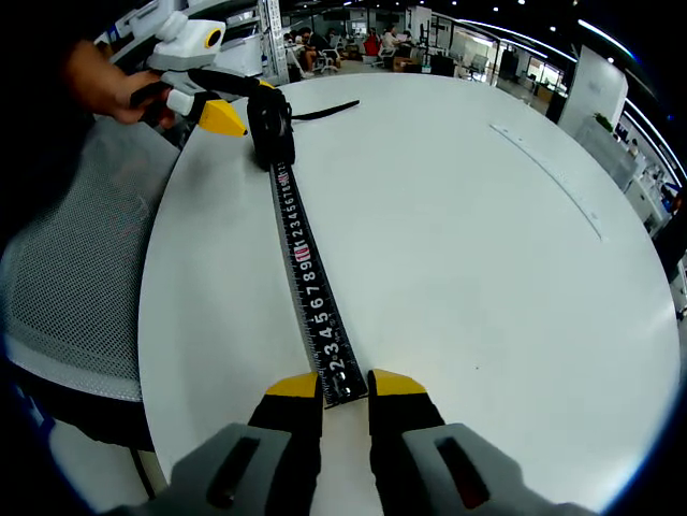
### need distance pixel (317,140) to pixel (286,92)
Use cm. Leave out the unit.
32.0

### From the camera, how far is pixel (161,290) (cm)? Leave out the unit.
16.0

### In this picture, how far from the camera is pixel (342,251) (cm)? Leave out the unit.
17.4

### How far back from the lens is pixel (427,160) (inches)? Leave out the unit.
9.3

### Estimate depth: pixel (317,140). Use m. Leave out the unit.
0.266

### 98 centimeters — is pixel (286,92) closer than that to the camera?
yes

